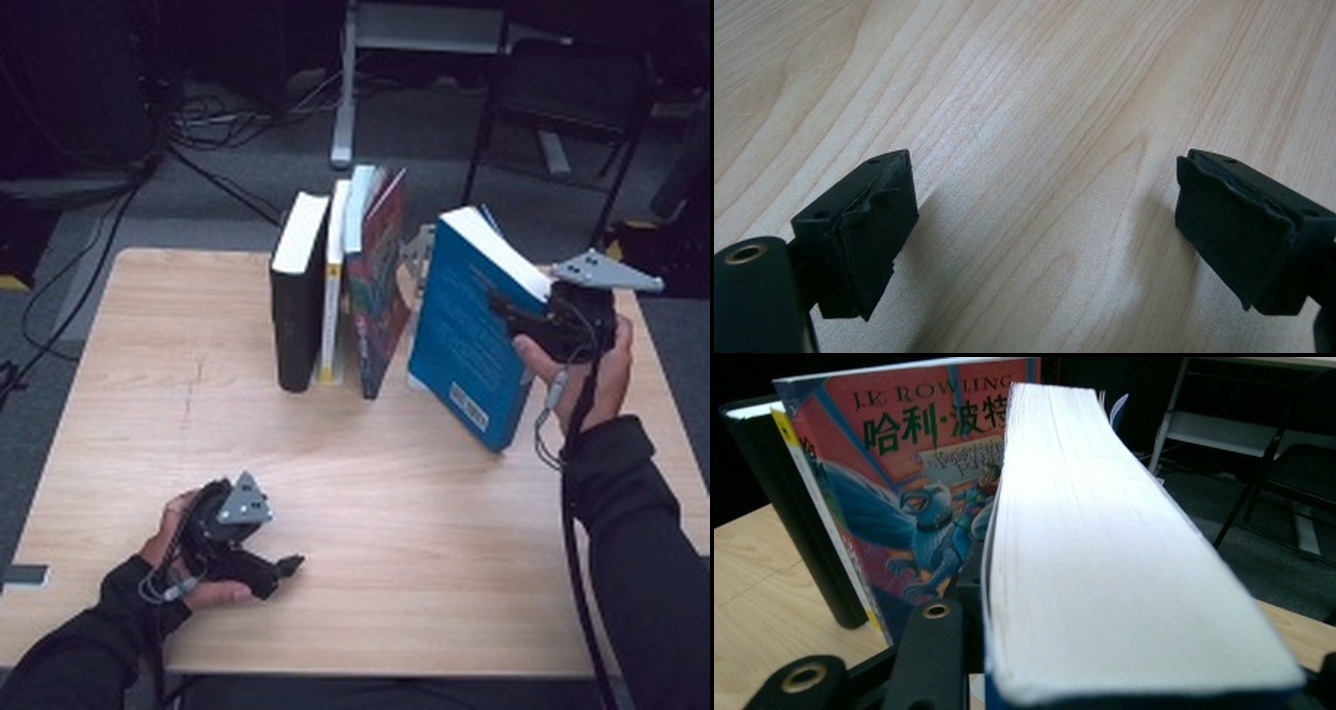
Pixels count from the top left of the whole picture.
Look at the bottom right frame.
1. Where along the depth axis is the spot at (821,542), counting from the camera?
Its depth is about 252 millimeters.
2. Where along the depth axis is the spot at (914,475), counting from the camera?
Its depth is about 222 millimeters.
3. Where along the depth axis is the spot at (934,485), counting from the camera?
Its depth is about 237 millimeters.
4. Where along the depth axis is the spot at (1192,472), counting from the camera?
Its depth is about 1924 millimeters.
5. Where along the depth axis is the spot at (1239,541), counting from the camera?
Its depth is about 1431 millimeters.
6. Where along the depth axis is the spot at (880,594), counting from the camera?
Its depth is about 228 millimeters.
